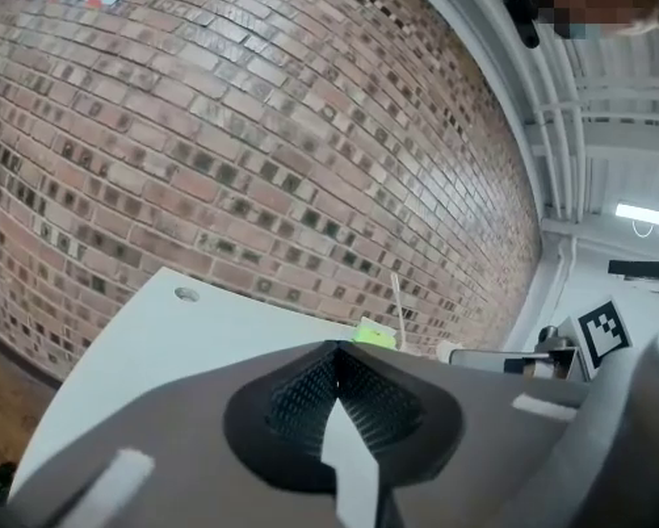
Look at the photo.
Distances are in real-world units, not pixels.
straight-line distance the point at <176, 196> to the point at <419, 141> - 32.7 inches
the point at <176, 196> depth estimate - 15.9 inches
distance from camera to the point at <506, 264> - 53.7 inches
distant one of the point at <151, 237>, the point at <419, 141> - the point at <419, 141>
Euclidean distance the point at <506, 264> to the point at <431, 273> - 44.7 inches
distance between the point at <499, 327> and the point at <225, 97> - 112.3 inches
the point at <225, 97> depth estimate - 14.4 inches
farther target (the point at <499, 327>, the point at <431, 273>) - the point at <499, 327>
